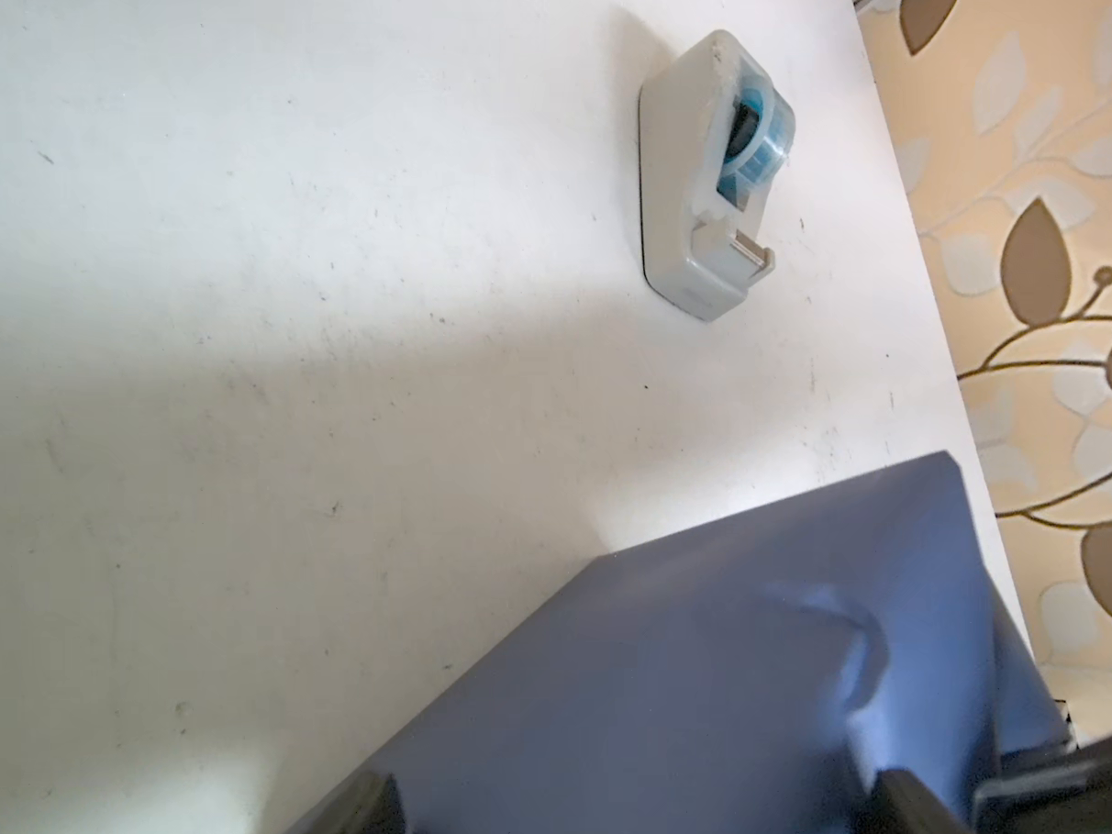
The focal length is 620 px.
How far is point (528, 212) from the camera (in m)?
0.24
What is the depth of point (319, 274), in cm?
17.8
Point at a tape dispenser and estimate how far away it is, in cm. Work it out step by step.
Location: (710, 183)
Opposite edges: (639, 175), (774, 175)
Size in pixels = 774 − 639 = 135 px
Physical size ≈ 6.4 cm
Distance = focal length × physical size / size in pixels = 620 × 6.4 / 135 = 29.4 cm
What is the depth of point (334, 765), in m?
0.15
